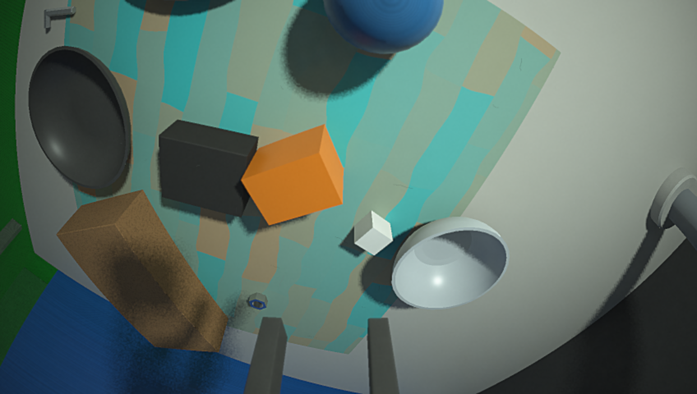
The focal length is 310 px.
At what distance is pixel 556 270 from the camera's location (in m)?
0.33

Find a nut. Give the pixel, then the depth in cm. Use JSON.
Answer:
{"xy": [258, 300], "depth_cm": 33.7}

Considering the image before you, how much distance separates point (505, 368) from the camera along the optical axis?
0.50 metres

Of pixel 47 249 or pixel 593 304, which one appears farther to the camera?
pixel 593 304

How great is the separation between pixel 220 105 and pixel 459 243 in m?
0.25

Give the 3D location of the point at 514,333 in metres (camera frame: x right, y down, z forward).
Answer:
(0.264, 0.218, 0.418)

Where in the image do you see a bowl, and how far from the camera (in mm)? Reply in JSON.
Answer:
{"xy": [449, 263], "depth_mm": 308}

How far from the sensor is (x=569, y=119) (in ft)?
0.72

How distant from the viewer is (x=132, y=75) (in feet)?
0.65

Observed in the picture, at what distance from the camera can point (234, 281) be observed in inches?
13.11

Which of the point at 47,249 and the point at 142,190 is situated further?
the point at 47,249

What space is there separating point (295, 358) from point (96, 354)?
1.321 ft

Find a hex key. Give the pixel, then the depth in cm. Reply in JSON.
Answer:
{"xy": [57, 12], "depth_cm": 15.0}

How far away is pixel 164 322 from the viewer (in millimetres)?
303

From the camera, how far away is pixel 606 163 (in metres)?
0.24

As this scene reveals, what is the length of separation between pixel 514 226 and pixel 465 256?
0.197ft

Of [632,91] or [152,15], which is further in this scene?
[632,91]

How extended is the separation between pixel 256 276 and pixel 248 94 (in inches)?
7.85

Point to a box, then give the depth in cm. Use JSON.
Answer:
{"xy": [205, 166], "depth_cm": 21.1}

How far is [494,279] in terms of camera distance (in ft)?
0.90

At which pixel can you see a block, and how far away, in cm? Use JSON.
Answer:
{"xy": [295, 176], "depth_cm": 19.8}

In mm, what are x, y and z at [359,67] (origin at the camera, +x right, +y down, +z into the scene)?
(8, -90, 204)
